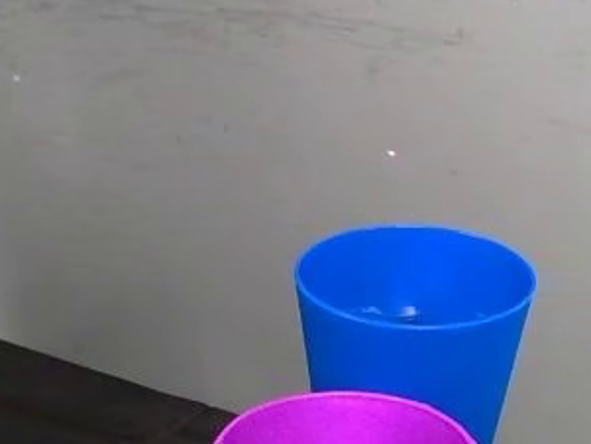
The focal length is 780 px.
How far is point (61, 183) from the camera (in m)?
0.841
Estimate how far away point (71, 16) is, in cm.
72.8
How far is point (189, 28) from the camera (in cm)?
67.6
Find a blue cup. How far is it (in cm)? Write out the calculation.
Position in the image: (419, 346)
Opposite edges: (296, 291), (516, 351)
Size in pixels = √((516 − 296)² + (351 − 291)²) = 228 px
Actual size ≈ 5.8 cm
Depth = focal length × actual size ÷ size in pixels = 780 × 5.8 ÷ 228 = 19.8 cm
